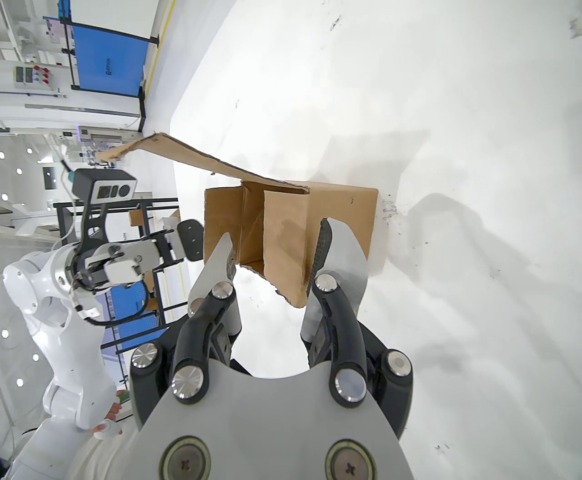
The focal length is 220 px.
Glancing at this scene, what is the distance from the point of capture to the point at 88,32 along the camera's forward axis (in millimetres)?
2215

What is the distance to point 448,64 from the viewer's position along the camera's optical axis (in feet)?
0.39

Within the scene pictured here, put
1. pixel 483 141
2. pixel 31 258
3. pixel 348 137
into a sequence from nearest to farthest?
pixel 483 141 → pixel 348 137 → pixel 31 258

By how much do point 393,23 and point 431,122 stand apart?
77 mm

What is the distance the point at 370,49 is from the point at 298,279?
18.0 cm

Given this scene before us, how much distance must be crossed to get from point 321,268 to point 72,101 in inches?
177.17

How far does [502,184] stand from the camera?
108 mm

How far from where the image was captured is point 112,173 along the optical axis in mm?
268

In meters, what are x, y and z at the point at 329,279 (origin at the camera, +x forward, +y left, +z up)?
(0.083, -0.021, -0.017)

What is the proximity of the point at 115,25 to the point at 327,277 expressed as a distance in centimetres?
367.9

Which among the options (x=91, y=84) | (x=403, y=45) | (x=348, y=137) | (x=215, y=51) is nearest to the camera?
(x=403, y=45)

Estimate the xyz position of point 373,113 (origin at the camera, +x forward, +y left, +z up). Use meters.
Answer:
(0.162, -0.078, 0.094)

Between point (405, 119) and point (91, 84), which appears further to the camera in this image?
point (91, 84)

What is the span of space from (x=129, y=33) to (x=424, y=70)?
11.854 ft

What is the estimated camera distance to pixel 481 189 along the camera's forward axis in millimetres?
116

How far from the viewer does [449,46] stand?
4.55 inches

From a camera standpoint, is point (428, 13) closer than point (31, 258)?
Yes

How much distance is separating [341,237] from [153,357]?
8.2 cm

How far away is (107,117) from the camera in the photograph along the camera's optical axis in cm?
324.1

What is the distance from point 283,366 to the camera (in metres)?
0.32

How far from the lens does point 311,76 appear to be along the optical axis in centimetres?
20.4

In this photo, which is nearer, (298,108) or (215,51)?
(298,108)

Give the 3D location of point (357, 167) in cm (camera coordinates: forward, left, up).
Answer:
(18.1, -7.0, 5.7)
